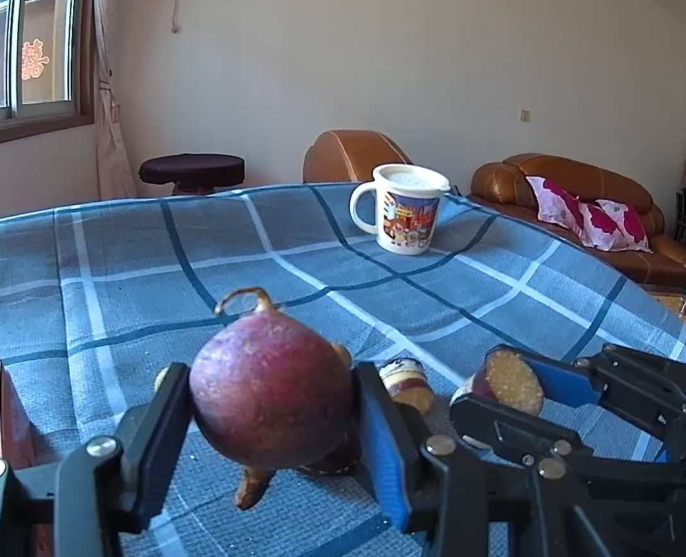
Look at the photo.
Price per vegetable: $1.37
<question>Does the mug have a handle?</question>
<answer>Yes, it does.</answer>
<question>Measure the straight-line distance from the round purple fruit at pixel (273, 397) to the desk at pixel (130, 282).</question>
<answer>Approx. 0.30 m.</answer>
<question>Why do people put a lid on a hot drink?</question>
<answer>A lid helps keep the drink warm and stops it from spilling.</answer>
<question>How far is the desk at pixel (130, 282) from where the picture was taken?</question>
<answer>Approx. 0.33 m.</answer>
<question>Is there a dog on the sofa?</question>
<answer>No, there is no dog on the sofa.</answer>
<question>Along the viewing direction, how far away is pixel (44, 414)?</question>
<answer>Approx. 0.18 m.</answer>
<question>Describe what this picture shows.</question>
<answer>A black gripper holds a round purple vegetable over a table with a blue checked cloth, with a mug, corks, and brown leather seats beyond it.</answer>
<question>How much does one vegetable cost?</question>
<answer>One vegetable costs $1.37.</answer>
